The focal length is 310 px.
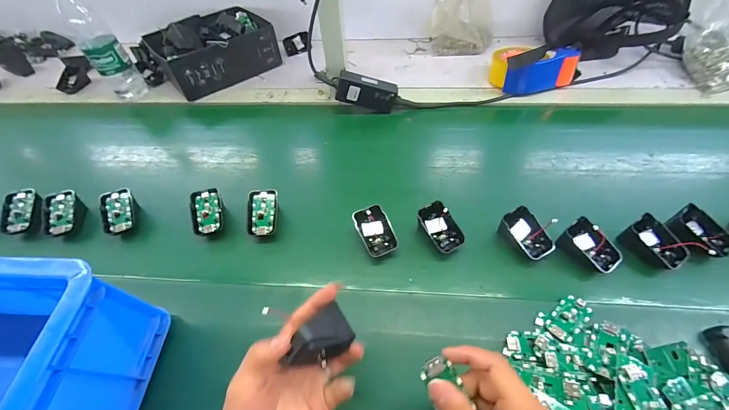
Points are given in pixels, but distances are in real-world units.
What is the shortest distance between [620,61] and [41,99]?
1.383 m

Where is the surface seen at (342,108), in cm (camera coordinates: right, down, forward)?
(-4.7, -20.2, 65.7)

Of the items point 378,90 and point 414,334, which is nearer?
point 414,334

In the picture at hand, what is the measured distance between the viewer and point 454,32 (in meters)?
0.708

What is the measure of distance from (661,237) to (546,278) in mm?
163

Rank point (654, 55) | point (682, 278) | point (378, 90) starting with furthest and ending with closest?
point (654, 55) > point (378, 90) > point (682, 278)

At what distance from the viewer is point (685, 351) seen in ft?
1.094

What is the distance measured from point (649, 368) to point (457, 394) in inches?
8.87

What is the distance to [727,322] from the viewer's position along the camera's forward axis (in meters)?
0.354

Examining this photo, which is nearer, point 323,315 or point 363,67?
point 323,315

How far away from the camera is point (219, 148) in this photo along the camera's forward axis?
59.7cm

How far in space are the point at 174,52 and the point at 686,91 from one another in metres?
1.049

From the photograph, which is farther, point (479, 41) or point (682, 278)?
point (479, 41)

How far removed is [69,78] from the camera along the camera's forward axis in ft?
2.462

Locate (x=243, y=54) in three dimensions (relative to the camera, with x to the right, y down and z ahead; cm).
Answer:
(-27.2, -33.8, 70.2)

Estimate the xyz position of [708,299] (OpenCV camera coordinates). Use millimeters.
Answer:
(426, 117, 387)

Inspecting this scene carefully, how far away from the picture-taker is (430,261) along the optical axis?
1.427 feet

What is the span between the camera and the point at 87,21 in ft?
1.981

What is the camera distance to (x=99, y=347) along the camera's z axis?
0.286 meters

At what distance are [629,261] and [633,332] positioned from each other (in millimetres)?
101

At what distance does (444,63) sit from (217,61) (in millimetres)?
510

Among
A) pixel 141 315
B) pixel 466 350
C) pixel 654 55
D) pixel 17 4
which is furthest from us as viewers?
pixel 17 4

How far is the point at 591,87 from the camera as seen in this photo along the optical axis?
0.660 metres
